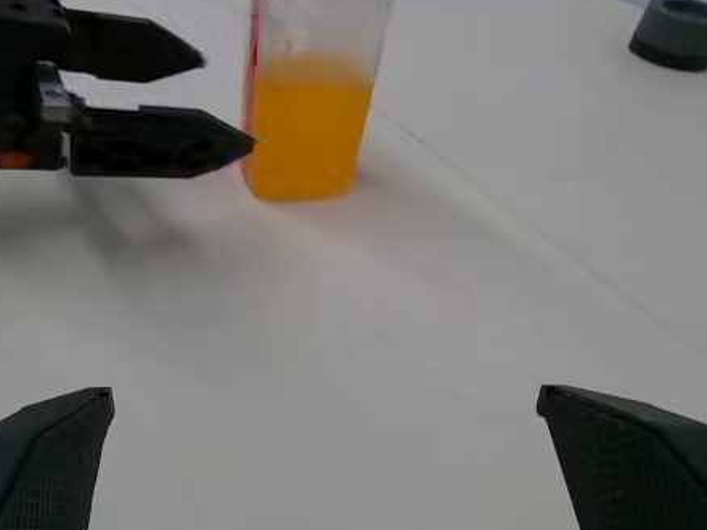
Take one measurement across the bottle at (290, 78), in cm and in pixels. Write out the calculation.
Real span ≈ 5.7 cm
Opposite edges: (246, 76), (372, 84)
Span in pixels = √((372 − 246)² + (84 − 76)²) = 126 px
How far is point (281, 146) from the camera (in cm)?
29.3
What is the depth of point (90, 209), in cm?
29.9
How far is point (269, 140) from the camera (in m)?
0.289
